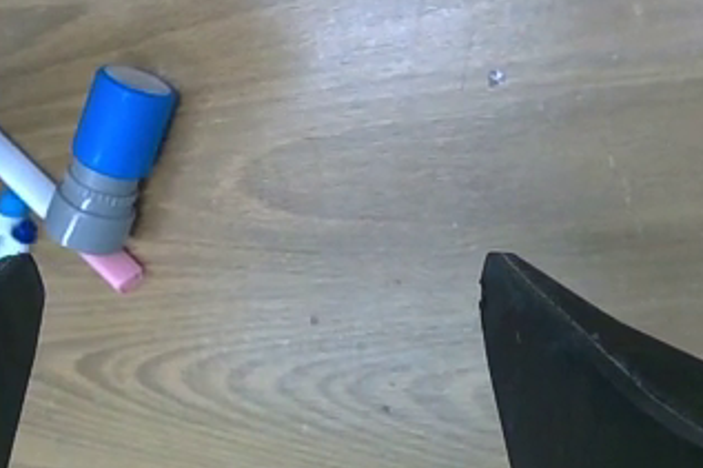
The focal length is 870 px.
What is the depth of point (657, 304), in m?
0.23
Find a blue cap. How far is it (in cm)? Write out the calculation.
Location: (131, 105)
Opposite edges: (105, 173), (142, 71)
Span in pixels = sqrt((142 - 105)^2 + (173 - 71)^2) = 109 px
Actual span ≈ 3.6 cm
Distance = focal length * actual span / span in pixels = 870 * 3.6 / 109 = 28.7 cm
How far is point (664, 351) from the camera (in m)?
0.10
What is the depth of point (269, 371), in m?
0.29
